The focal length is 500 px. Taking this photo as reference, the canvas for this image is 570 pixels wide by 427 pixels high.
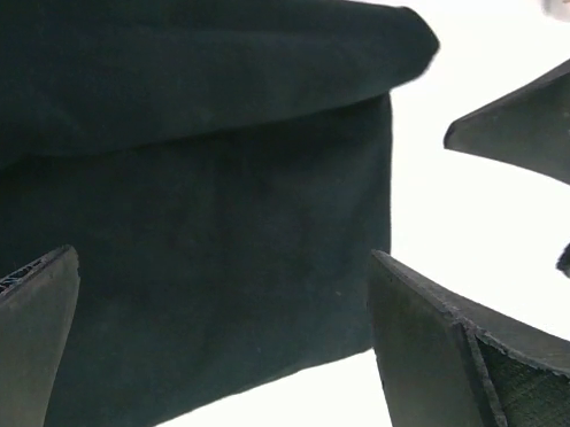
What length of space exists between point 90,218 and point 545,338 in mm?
165

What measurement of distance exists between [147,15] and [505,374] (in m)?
0.164

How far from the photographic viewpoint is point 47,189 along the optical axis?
0.605 ft

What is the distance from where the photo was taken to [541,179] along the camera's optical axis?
1.745 feet

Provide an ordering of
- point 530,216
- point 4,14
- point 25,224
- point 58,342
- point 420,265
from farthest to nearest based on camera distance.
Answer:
point 530,216 → point 420,265 → point 25,224 → point 4,14 → point 58,342

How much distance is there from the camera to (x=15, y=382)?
97 millimetres

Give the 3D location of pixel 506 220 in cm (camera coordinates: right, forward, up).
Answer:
(20.8, 49.9, -0.7)

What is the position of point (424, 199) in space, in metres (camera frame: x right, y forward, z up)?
(0.105, 0.395, 0.011)

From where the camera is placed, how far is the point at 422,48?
28.4cm

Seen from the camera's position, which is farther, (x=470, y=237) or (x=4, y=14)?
(x=470, y=237)

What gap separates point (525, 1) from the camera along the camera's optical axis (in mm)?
425

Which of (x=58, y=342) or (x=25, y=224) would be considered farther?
(x=25, y=224)

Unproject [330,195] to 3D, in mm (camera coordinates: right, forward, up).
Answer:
(25, 285, 10)

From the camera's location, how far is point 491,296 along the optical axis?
52.0 cm

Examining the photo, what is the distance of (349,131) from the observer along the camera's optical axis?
285 millimetres

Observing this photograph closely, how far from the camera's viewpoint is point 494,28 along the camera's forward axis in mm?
402

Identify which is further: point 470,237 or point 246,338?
point 470,237

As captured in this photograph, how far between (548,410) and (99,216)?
0.569ft

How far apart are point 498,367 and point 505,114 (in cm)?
17.3

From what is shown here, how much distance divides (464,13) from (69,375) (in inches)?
13.79

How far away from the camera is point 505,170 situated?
47.3cm

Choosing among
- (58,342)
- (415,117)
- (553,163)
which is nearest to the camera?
(58,342)

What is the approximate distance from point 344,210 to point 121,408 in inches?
6.28
